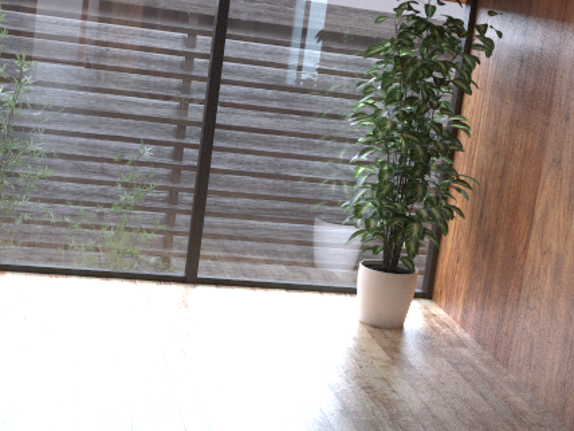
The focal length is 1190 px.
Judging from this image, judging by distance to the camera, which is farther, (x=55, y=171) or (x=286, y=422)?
(x=55, y=171)

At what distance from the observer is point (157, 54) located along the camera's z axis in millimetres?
5341

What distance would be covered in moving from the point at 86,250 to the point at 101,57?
2.86ft

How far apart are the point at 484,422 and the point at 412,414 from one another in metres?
0.26

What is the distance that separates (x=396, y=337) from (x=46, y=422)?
1803 mm

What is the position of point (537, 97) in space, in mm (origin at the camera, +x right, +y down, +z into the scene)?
(1019, -482, 4775)

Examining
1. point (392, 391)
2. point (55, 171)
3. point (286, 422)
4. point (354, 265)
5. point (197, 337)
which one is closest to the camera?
point (286, 422)

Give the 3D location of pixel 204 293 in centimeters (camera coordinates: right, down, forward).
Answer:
(-37, 35, 544)

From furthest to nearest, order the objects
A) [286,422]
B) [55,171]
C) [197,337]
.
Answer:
1. [55,171]
2. [197,337]
3. [286,422]

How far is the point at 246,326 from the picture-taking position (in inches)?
197

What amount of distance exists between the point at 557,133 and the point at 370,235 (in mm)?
1394

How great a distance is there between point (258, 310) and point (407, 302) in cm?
66

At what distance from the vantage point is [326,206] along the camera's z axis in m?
5.65

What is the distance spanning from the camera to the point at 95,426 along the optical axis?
3799 mm

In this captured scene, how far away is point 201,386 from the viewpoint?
426 cm

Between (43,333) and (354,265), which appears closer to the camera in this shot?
(43,333)

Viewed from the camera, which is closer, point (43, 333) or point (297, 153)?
point (43, 333)

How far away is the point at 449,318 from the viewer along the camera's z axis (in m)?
5.52

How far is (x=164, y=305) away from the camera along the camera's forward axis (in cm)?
517

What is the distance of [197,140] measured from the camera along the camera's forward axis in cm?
546

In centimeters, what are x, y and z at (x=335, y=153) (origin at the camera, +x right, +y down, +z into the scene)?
(23, -29, 560)

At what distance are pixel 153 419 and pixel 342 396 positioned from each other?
75 cm

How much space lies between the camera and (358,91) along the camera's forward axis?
555 centimetres
